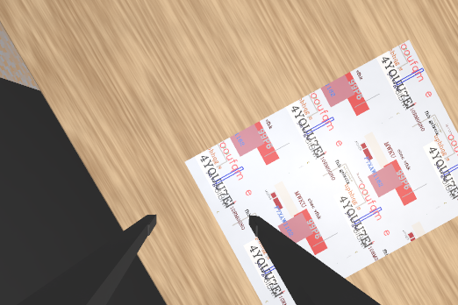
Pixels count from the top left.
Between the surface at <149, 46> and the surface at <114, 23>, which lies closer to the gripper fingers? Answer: My pick is the surface at <149, 46>.
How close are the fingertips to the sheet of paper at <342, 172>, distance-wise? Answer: I estimate 0.187m.
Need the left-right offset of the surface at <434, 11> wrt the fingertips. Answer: 0.270m to the right to line up with the surface at <434, 11>.
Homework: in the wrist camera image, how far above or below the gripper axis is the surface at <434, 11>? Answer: Around 0.212m up, I think.
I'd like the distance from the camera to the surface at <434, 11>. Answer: Estimated at 0.254m.
